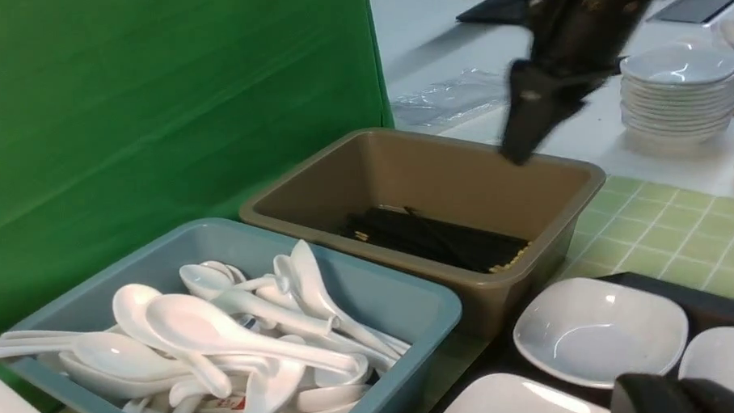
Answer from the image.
> What distance separates pixel column 101, row 125 from the camera (centimetres)? Roughly is fine.
around 65 cm
> Is the camera more than 100 cm away from pixel column 330, row 29? Return a boolean.
false
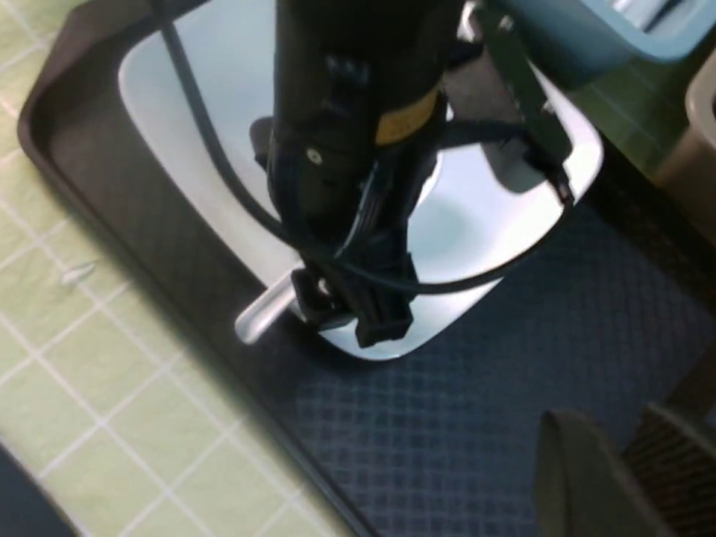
> What distance separates pixel column 485, row 488 from the camera (centimetres)? Roughly is fine.
around 37 cm
> Is the camera more than 70 cm away from pixel column 43, row 105? Return a boolean.
false
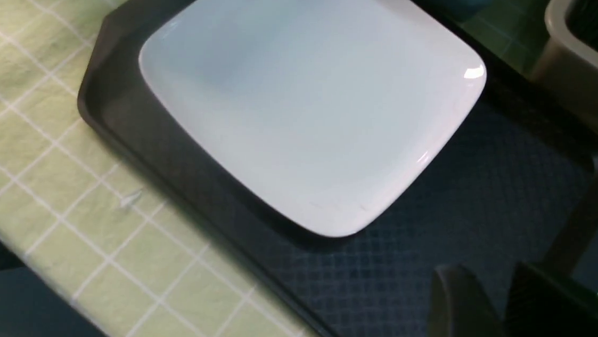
> What distance separates pixel column 544, row 168 from the camera (centimetres)? Roughly is fine.
around 43 cm
> Is the camera more than 70 cm away from pixel column 406, row 280? Return a boolean.
false
